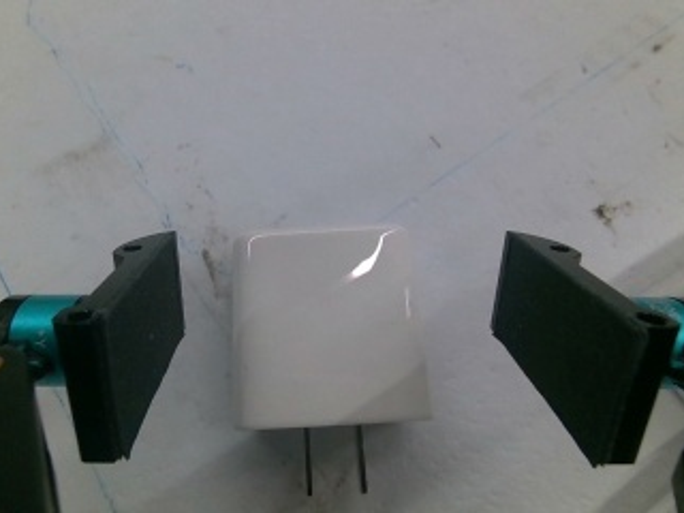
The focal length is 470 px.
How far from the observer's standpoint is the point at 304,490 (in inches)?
4.87

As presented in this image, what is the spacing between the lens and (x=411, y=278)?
11.9 centimetres

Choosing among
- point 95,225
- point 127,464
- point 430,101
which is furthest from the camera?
point 430,101

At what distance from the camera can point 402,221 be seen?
15.2 centimetres

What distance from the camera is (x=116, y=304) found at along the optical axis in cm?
7.1

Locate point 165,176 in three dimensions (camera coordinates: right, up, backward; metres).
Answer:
(-0.060, 0.027, -0.153)

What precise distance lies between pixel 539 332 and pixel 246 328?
63 millimetres

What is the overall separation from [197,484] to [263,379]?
0.141 ft

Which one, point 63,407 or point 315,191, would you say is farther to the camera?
point 315,191

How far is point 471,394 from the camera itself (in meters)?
0.14

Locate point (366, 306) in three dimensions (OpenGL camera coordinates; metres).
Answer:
(0.006, -0.012, -0.114)

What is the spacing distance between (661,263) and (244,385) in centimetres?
13.3

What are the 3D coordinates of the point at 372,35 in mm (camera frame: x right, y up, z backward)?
(11, 84, -178)

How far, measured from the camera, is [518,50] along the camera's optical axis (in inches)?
7.05

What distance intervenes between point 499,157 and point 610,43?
0.225 feet

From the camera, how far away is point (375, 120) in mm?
165

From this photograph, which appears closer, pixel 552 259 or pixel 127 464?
pixel 552 259

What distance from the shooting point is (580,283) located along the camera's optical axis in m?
0.08

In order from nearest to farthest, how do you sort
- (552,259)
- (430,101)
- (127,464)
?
1. (552,259)
2. (127,464)
3. (430,101)

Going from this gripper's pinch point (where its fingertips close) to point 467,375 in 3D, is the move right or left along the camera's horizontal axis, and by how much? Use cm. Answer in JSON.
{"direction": "right", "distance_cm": 3.7}

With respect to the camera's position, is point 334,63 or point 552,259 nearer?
point 552,259

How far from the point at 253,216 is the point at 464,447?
0.303ft

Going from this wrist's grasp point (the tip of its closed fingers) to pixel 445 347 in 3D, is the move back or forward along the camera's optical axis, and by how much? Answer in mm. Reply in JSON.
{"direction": "forward", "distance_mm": 26}

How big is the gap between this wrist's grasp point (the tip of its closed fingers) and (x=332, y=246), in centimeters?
1.1

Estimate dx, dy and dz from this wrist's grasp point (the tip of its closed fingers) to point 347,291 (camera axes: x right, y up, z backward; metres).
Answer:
(0.003, -0.001, -0.001)

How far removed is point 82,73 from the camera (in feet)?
0.54

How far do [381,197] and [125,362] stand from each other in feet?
0.34
